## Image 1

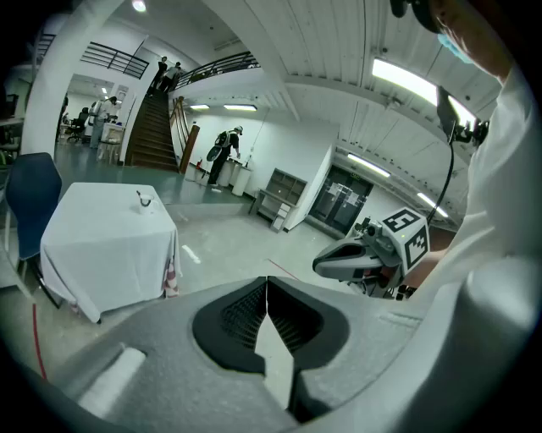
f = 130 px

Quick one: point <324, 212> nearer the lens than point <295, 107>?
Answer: no
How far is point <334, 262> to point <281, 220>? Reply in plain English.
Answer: In the real scene, point <334, 262> and point <281, 220> are separated by 8.9 ft, point to point.
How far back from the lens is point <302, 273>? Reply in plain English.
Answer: From the viewpoint of this photo, point <302, 273> is 6.4 ft away.
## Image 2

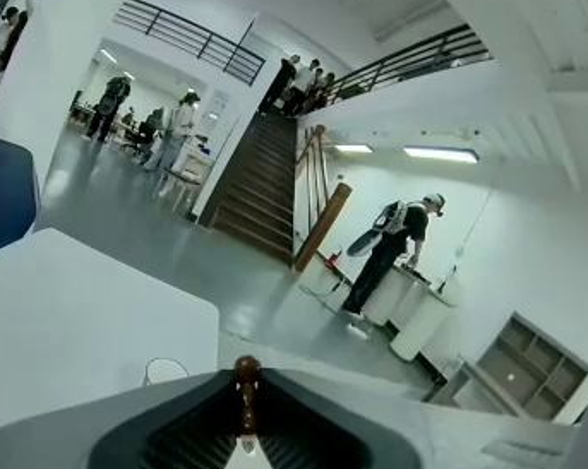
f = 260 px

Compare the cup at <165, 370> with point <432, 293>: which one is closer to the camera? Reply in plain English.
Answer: In the depth comparison of the cup at <165, 370> and point <432, 293>, the closer one is the cup at <165, 370>.
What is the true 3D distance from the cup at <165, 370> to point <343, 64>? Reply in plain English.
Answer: distance from the cup at <165, 370> to point <343, 64> is roughly 26.3 ft
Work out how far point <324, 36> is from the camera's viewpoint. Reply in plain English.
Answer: Point <324, 36> is at a depth of 20.2 ft.
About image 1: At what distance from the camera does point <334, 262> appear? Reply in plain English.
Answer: The distance from the camera to point <334, 262> is 0.6 ft.
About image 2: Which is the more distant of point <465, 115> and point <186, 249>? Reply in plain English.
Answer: In terms of distance to the camera, between point <465, 115> and point <186, 249> the larger belongs to point <465, 115>.
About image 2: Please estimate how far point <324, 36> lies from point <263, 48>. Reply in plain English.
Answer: The vector from point <324, 36> to point <263, 48> has a length of 5.6 ft.
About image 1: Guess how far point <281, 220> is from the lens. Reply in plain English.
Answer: Point <281, 220> lies at roughly 9.4 ft from the camera.
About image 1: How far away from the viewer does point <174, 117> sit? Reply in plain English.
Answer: Point <174, 117> has a depth from the camera of 10.2 ft.
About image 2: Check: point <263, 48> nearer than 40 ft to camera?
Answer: yes
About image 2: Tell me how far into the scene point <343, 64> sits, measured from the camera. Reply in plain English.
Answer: The depth of point <343, 64> is 21.2 ft.
